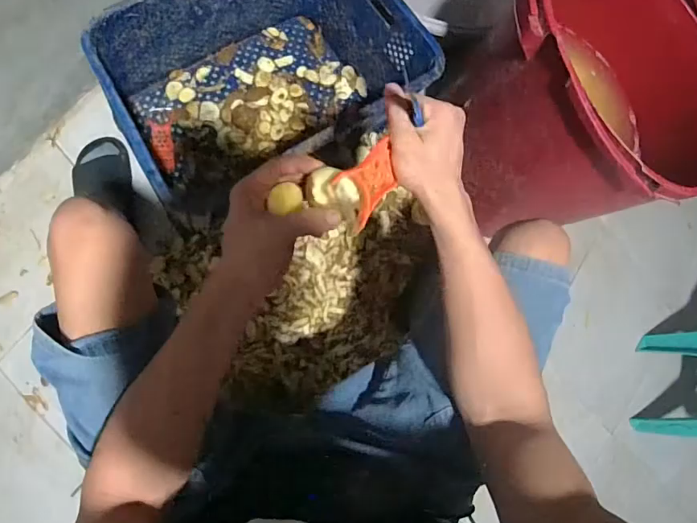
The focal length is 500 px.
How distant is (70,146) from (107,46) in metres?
0.252

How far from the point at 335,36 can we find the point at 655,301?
1.109 m

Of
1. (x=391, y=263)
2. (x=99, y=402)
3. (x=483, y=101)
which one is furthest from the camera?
(x=391, y=263)

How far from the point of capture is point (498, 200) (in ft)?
2.848

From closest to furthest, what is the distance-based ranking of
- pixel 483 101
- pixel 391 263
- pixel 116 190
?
1. pixel 483 101
2. pixel 116 190
3. pixel 391 263

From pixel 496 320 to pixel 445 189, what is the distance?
12.8cm

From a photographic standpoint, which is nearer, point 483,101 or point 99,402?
point 99,402

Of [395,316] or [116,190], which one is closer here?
[116,190]

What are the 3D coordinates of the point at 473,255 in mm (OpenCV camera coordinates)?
(113, -3, 440)

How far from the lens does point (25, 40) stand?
1.937 ft

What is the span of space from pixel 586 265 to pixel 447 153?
0.842 m

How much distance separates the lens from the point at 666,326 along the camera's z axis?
4.191ft

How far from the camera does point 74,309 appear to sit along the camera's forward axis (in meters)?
0.396

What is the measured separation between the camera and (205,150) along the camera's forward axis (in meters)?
0.920

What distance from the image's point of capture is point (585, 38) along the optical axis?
85.7cm

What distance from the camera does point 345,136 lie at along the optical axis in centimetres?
81.8

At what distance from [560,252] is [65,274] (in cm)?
50.6

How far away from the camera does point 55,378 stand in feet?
1.292

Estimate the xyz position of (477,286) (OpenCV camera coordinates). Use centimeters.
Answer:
(11.6, 2.5, 43.5)

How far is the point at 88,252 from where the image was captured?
15.59 inches

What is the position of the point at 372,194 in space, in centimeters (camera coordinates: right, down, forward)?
(2.2, -6.0, 44.1)

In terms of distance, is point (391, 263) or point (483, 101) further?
point (391, 263)

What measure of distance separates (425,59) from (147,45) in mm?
492
